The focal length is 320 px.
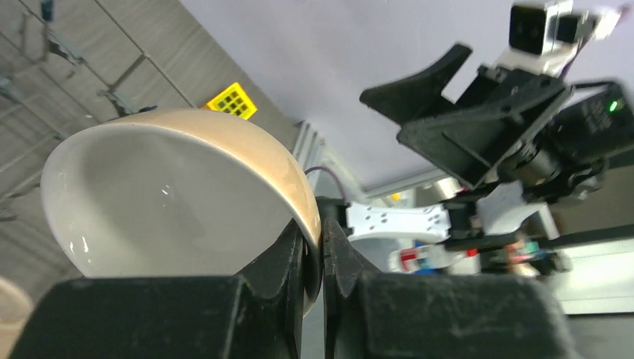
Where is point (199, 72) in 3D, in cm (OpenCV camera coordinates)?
(-21.1, -19.6, 58.1)

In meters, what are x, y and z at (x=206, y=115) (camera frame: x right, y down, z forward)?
(-0.040, -0.024, 0.118)

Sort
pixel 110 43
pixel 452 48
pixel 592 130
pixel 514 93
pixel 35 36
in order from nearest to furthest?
1. pixel 514 93
2. pixel 592 130
3. pixel 452 48
4. pixel 35 36
5. pixel 110 43

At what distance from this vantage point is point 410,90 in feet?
1.06

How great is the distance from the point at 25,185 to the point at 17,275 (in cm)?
9.3

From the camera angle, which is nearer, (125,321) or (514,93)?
(125,321)

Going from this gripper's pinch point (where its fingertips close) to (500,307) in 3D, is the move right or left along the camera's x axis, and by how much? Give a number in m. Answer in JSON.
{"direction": "right", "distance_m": 0.020}

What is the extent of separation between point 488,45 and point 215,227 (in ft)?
2.02

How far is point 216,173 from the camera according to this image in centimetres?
17.4

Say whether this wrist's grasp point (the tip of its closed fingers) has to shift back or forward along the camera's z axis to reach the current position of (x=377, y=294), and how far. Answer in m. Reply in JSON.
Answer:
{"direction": "back", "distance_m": 0.117}

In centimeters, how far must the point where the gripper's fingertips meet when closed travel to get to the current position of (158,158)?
8.3

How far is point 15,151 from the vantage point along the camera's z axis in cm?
34.3

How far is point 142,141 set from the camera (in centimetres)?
14.7

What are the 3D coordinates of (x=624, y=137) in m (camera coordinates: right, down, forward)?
(0.257, -0.037, 0.267)

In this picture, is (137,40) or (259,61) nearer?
(137,40)

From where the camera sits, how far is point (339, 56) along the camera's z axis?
66.1 centimetres

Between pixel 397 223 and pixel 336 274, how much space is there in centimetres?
50.3

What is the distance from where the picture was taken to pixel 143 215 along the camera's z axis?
6.71 inches

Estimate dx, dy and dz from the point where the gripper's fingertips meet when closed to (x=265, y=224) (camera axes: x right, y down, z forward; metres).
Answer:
(-0.026, 0.006, 0.029)

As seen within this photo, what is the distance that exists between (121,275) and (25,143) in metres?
0.31

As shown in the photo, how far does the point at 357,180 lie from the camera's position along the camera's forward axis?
925mm

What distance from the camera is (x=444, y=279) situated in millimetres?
33

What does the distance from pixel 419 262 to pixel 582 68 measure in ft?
1.60

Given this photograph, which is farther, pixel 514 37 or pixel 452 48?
pixel 452 48

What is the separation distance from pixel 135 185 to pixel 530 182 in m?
0.37

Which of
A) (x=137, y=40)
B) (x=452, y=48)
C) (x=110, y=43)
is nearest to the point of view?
(x=452, y=48)

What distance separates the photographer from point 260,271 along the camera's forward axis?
80mm
